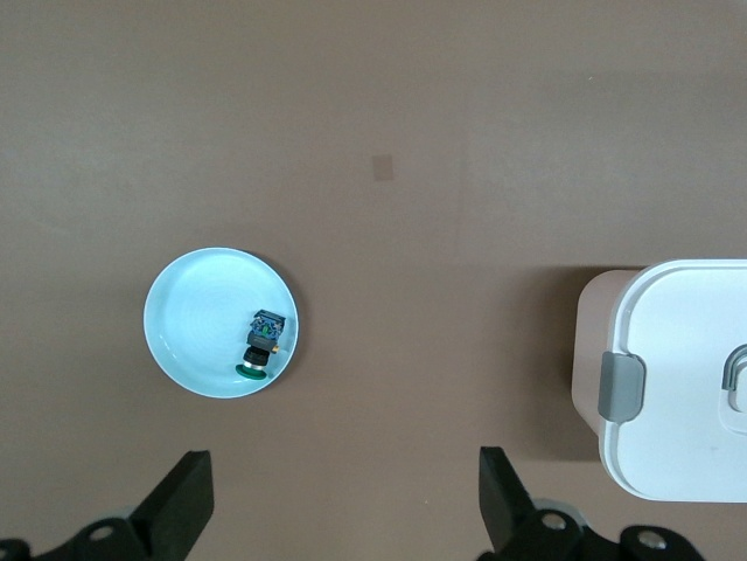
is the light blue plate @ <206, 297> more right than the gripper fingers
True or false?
False.
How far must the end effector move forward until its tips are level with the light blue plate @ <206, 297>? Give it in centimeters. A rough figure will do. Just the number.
39
